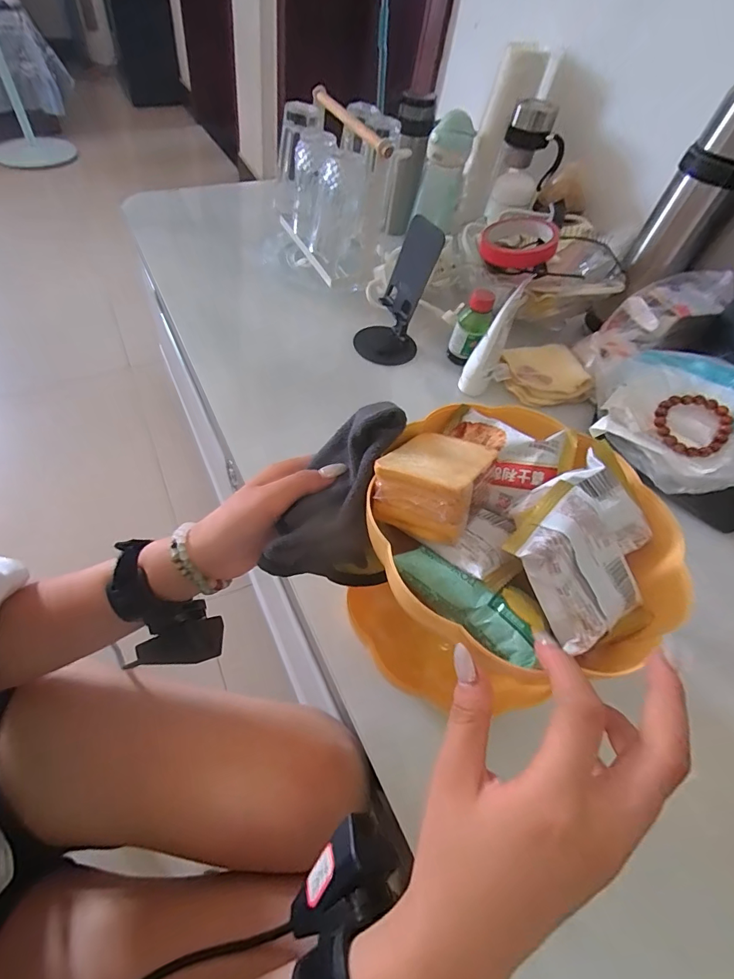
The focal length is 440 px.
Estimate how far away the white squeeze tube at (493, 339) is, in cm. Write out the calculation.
Edges: (528, 276), (468, 397)
Physical size ≈ 16.4 cm
Apparent size = √((528 - 468)² + (397 - 276)²) = 135 px
Distance = focal length × physical size / apparent size = 440 × 16.4 / 135 = 53.5 cm
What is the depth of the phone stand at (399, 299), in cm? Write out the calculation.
Edges: (440, 229), (375, 364)
Physical size ≈ 20.0 cm
Apparent size = √((440 - 375)² + (364 - 229)²) = 150 px
Distance = focal length × physical size / apparent size = 440 × 20.0 / 150 = 58.7 cm
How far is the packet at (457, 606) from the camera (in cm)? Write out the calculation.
Edges: (394, 555), (535, 656)
Physical size ≈ 9.8 cm
Apparent size = √((535 - 394)² + (656 - 555)²) = 173 px
Distance = focal length × physical size / apparent size = 440 × 9.8 / 173 = 24.9 cm
